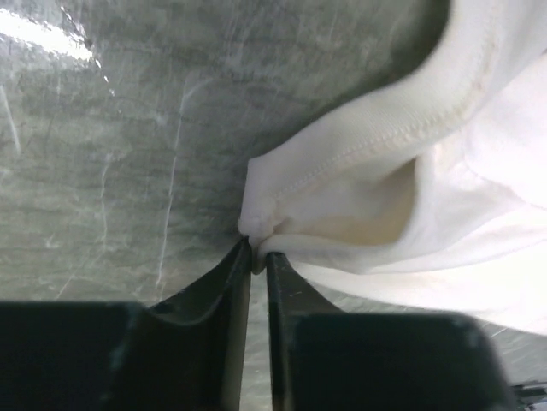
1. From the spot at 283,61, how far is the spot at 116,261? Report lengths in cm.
10.4 cm.
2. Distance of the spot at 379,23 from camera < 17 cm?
Yes.
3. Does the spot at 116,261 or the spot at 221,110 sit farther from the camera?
The spot at 116,261.
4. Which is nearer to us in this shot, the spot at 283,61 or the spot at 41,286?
The spot at 283,61.
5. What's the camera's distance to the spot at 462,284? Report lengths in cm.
21.7 cm.
